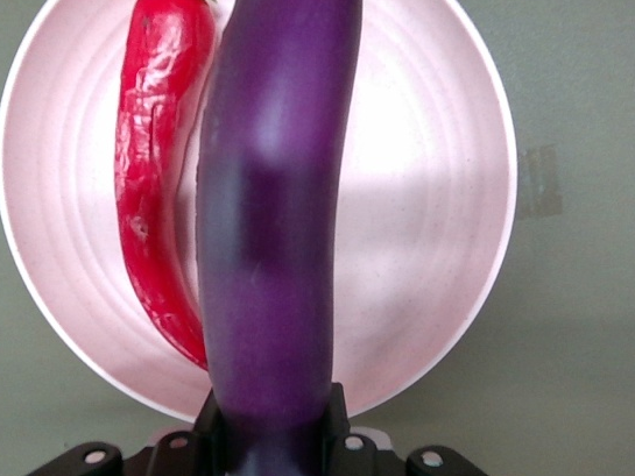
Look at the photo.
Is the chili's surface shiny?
Yes, it's glossy

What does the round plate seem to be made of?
Plastic, by the look of it

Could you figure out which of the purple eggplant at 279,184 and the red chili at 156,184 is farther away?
The red chili.

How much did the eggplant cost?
I can't tell the eggplant's price from a photo.

